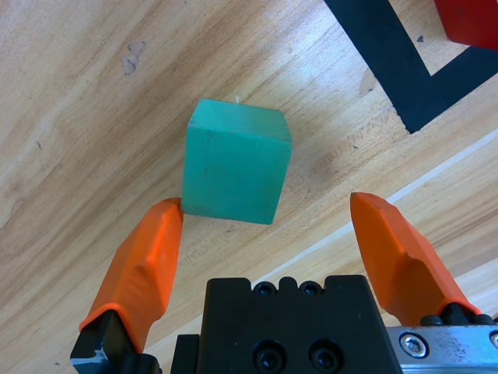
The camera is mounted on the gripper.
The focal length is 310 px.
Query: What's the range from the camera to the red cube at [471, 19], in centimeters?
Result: ~11.4 cm
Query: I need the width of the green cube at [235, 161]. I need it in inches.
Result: ~1.6 in
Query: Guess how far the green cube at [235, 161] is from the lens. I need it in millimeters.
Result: ~119 mm
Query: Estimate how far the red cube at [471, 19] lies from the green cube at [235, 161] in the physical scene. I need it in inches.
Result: ~4.1 in
